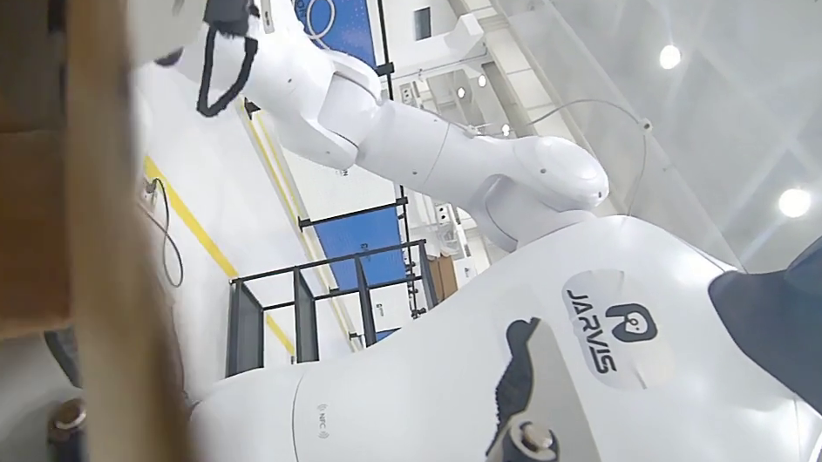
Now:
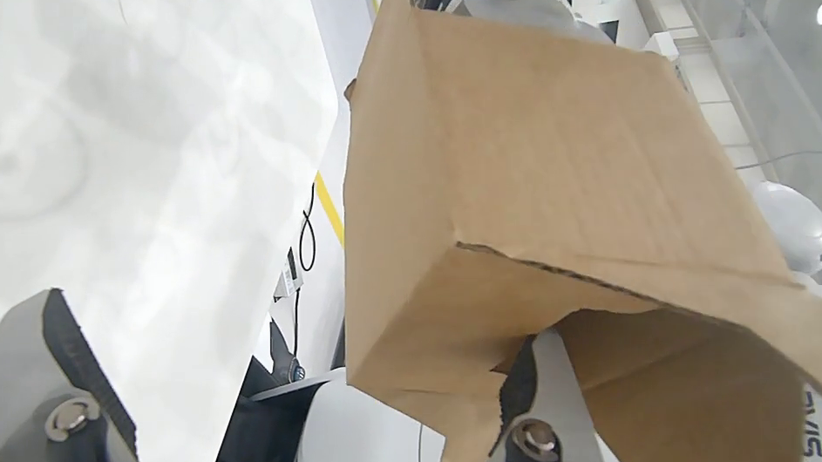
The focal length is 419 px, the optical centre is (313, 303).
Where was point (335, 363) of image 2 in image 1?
[224, 376]
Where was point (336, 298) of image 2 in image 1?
[217, 307]
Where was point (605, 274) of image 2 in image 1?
moved
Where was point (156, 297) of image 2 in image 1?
out of view
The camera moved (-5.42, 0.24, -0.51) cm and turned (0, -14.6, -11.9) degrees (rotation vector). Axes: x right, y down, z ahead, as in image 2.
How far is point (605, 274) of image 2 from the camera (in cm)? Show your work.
Match in image 1: it moved, so can't triangulate
Depth ≈ 7.6 cm
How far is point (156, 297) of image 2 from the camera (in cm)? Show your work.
Match in image 1: out of view, so can't triangulate
Depth ≈ 32.5 cm
